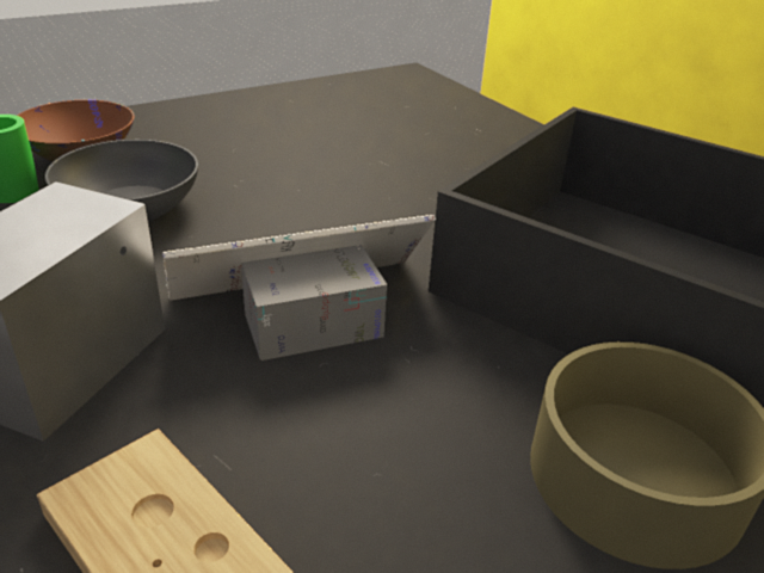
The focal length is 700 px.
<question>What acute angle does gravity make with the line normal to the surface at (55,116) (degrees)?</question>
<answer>56 degrees</answer>
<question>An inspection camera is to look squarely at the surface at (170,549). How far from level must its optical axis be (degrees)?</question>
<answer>90 degrees</answer>
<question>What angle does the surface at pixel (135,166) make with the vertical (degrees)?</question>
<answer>41 degrees</answer>
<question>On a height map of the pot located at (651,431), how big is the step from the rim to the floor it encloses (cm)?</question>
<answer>4.2 centimeters</answer>
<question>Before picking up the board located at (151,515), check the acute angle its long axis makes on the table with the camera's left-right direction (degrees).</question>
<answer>46 degrees</answer>
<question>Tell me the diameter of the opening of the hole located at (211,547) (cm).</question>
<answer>1.5 centimeters</answer>
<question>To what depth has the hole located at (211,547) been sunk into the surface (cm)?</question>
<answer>0.5 centimeters</answer>
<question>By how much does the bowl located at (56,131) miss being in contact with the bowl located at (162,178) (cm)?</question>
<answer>0.5 centimeters</answer>
